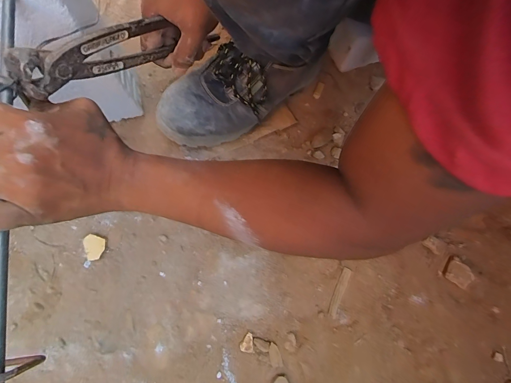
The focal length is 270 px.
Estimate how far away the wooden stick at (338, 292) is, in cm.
36.1
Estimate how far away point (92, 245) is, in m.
0.362
